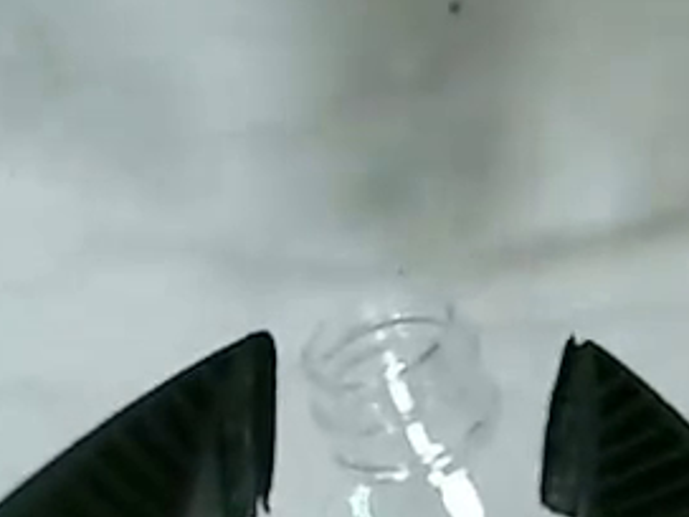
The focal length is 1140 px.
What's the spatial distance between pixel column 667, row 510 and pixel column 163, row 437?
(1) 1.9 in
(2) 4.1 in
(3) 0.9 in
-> 1
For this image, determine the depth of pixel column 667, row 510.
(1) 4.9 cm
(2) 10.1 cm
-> 2
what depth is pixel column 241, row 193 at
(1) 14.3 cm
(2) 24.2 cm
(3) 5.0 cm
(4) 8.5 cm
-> 1
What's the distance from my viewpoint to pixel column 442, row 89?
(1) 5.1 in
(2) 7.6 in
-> 1
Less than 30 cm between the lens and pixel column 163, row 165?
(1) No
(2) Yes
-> 2
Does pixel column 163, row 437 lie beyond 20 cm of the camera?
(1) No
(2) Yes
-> 1
